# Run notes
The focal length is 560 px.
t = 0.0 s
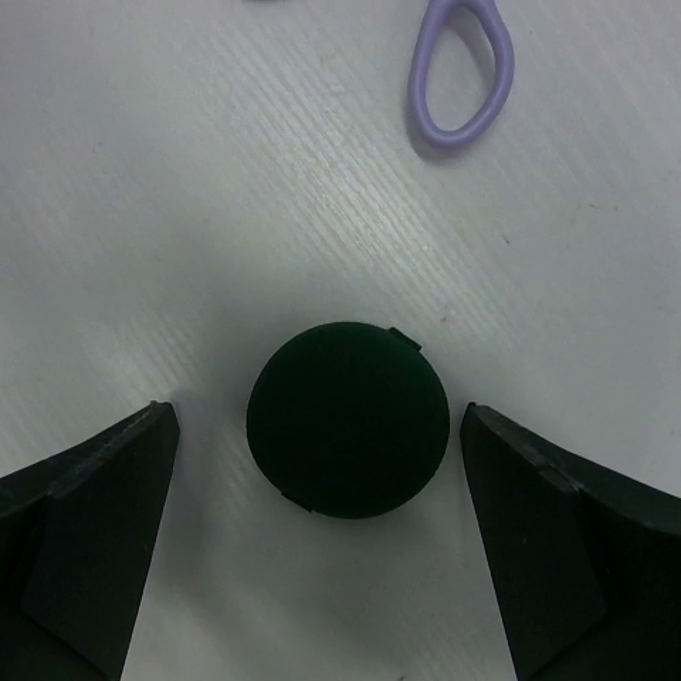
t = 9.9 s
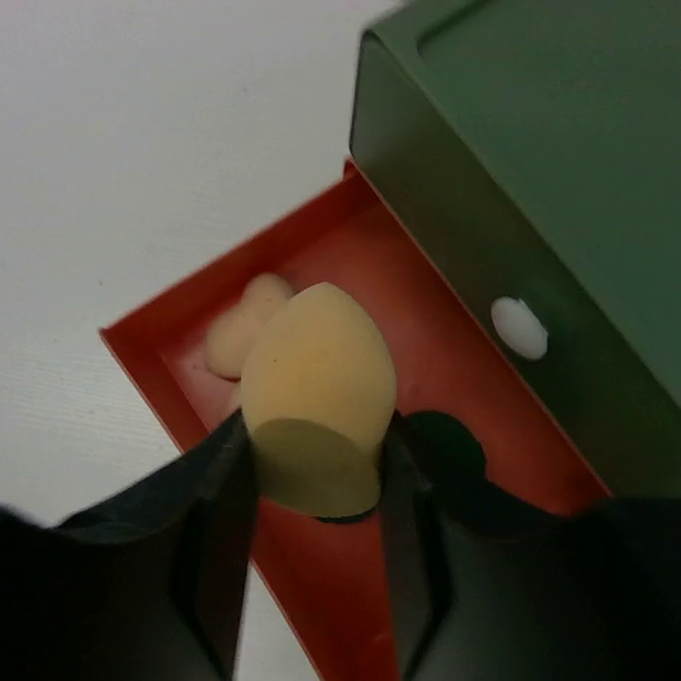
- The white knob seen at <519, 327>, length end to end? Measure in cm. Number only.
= 2.2
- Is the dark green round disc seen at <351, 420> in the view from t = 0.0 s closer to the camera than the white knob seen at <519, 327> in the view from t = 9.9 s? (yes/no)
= yes
